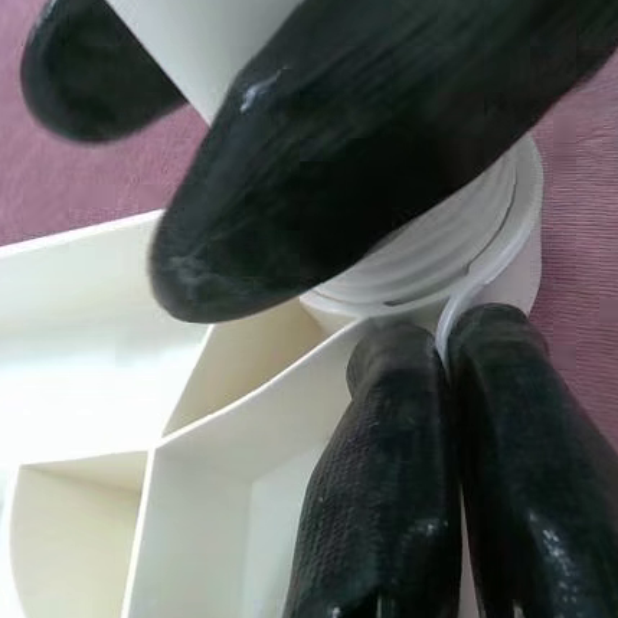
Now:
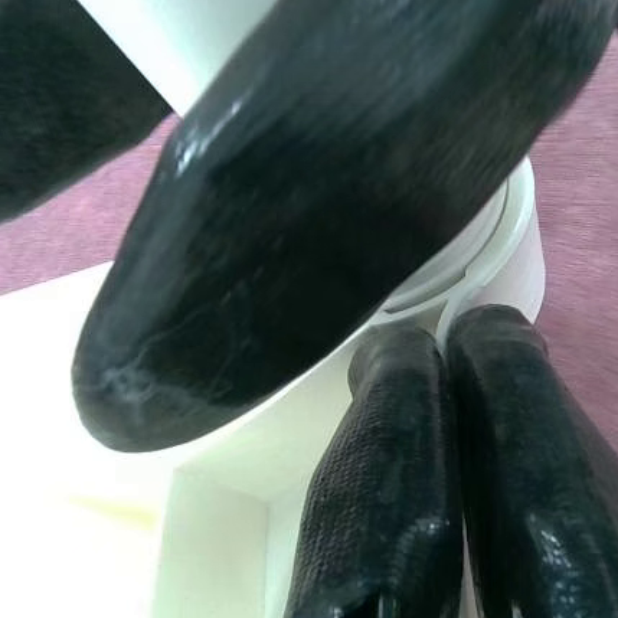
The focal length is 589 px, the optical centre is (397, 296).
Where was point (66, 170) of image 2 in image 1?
moved
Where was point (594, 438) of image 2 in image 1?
on the gripper
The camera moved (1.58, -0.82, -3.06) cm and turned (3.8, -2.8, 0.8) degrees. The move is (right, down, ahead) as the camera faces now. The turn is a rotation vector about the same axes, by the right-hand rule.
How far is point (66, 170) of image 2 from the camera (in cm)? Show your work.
Same point in image 1: it moved, so can't triangulate
Depth ≈ 10.7 cm
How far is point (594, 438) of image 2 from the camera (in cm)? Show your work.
Same point in image 1: it moves with the camera, so can't triangulate
Depth ≈ 6.1 cm
